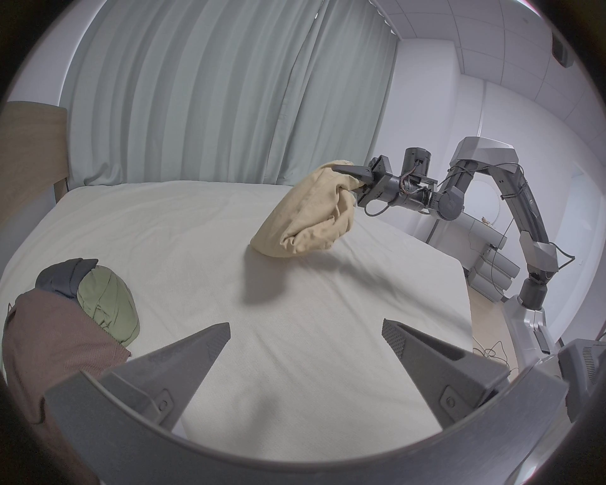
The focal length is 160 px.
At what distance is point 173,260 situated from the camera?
290mm

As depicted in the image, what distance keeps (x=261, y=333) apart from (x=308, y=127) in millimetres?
1499

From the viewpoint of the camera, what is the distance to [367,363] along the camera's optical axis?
0.213 meters

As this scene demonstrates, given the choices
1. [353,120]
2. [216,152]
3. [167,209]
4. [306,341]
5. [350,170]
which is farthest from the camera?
[353,120]

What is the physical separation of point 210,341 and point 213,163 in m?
1.201

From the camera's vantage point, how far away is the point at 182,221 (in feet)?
1.409

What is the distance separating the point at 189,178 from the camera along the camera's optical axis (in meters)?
0.903

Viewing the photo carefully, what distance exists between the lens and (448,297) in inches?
16.87

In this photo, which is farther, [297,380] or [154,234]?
[154,234]

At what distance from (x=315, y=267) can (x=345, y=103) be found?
170.8cm

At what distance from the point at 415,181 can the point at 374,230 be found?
56.7 cm

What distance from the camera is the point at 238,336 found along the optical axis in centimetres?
20.9

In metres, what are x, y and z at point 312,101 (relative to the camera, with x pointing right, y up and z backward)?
(0.082, 1.172, -1.097)

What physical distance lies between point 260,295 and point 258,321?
0.178 feet

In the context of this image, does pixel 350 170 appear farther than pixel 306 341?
Yes

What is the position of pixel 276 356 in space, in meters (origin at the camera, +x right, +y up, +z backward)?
(-0.037, -0.158, -0.200)

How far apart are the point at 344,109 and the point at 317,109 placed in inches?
14.41

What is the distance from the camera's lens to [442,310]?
36.3cm

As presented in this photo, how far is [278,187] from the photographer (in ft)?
4.099

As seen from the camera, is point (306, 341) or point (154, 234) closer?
point (306, 341)

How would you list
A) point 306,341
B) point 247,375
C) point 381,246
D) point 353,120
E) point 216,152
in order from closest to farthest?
1. point 247,375
2. point 306,341
3. point 381,246
4. point 216,152
5. point 353,120

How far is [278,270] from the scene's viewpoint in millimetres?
363

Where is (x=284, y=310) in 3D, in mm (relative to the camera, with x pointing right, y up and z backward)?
(-32, -118, -275)
